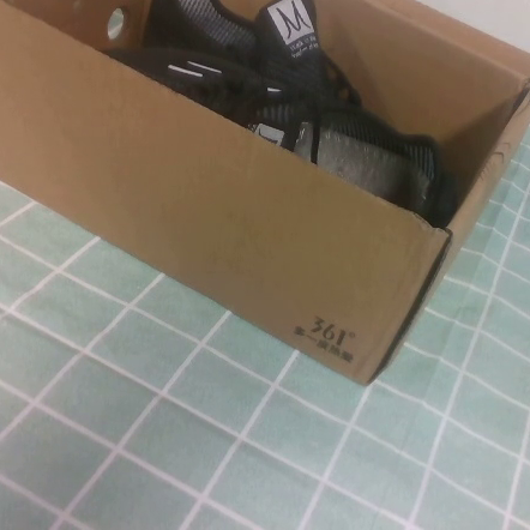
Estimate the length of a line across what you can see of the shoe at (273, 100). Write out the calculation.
True size ≈ 20.6 cm
Opposite edges: (173, 49), (456, 194)
Size in pixels = √((456 − 173)² + (194 − 49)²) = 318 px
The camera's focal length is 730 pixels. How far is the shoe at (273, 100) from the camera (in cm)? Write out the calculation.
Depth = focal length × true size / size in pixels = 730 × 20.6 / 318 = 47.3 cm
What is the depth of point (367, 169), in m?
0.463
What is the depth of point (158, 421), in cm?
38.3
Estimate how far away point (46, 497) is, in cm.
34.0
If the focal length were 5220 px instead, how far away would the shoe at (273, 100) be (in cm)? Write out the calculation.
Depth = focal length × true size / size in pixels = 5220 × 20.6 / 318 = 338.2 cm
